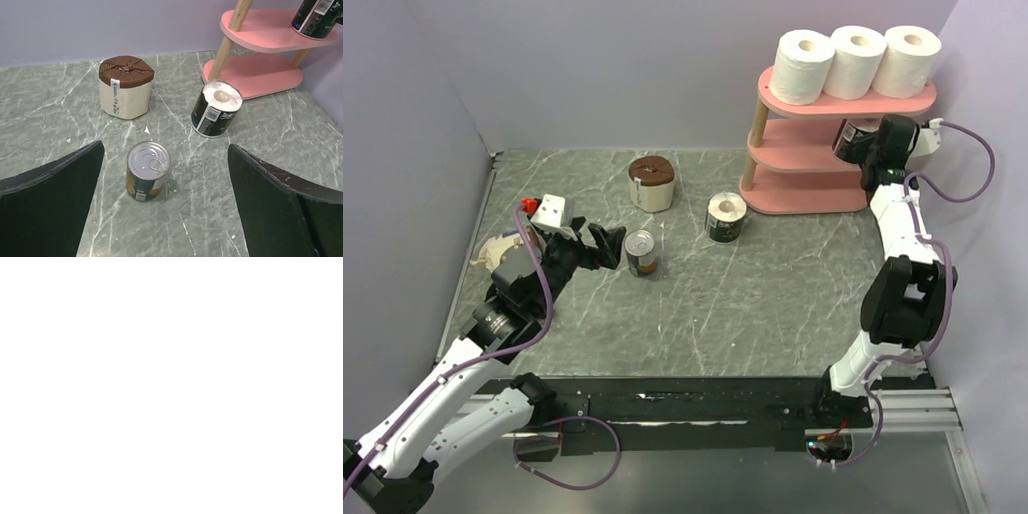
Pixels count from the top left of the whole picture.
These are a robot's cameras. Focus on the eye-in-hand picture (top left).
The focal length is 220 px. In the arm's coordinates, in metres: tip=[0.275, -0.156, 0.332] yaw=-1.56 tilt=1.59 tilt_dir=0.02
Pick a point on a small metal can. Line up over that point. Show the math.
Small metal can: pixel (148, 170)
Spot straight below the gripper: (133, 248)
Gap right in the picture ≈ 0.006 m
Gap up in the picture ≈ 0.094 m
Picture right, in the arm's axes = (cos(yaw), sin(yaw)) = (cos(-1.56), sin(-1.56)) = (0.011, -1.000)
Picture up, in the arm's axes = (-sin(yaw), cos(yaw)) = (1.000, 0.011)
Move = gap right × picture right + gap up × picture up = 0.006 × (0.011, -1.000) + 0.094 × (1.000, 0.011) = (0.094, -0.005) m
Goal = tip + move = (0.275, -0.156) + (0.094, -0.005) = (0.369, -0.161) m
Distance to move = √(0.094² + (-0.005)²) = 0.094 m
Already lined up (within 0.02 m)? 0.094 ≥ 0.02, so no
